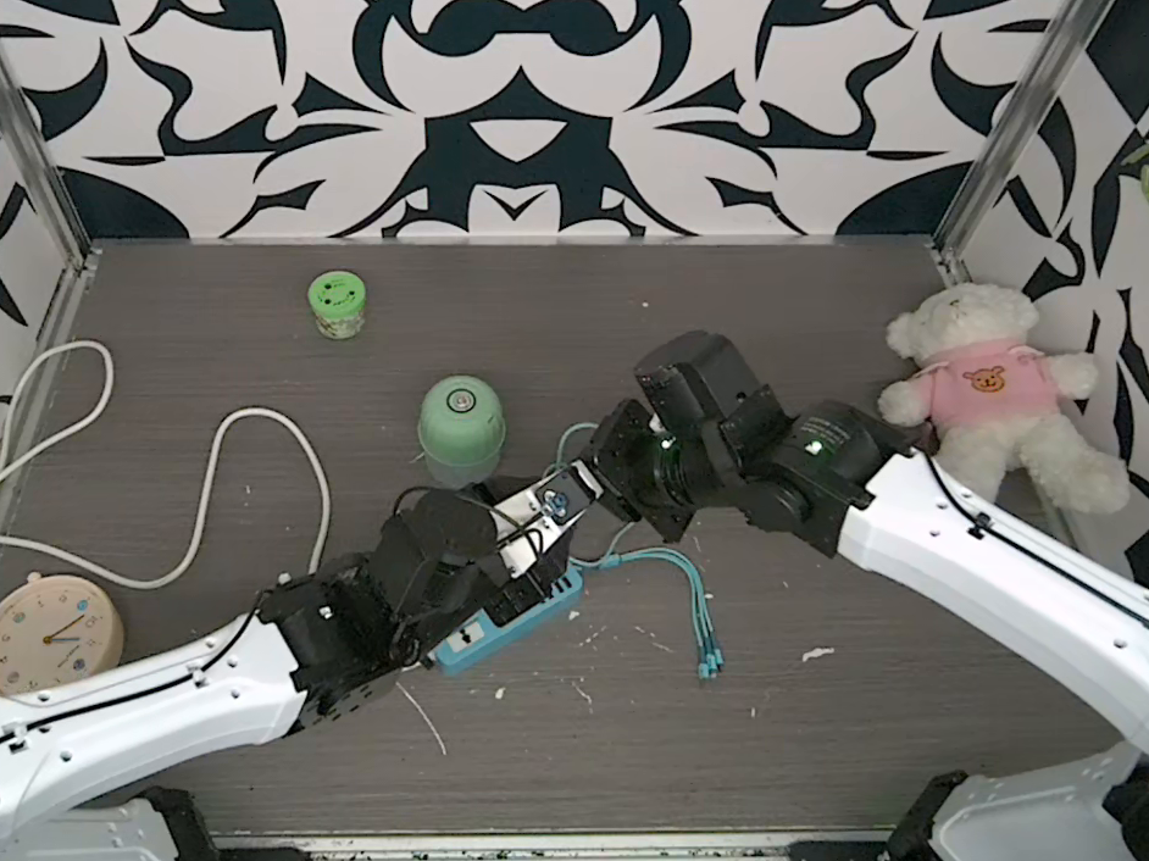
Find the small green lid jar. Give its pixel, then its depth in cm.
(336, 296), 109.8 cm
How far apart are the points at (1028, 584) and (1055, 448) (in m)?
0.544
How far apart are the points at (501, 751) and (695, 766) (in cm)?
17.2
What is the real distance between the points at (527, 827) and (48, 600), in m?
0.493
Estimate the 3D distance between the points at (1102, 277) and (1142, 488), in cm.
22.3
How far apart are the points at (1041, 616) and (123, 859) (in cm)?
55.8
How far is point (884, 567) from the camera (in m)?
0.520
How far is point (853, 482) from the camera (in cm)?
52.4
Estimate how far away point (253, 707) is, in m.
0.519
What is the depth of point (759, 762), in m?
0.830
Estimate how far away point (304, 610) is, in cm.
57.8
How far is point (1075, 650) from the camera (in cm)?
45.1
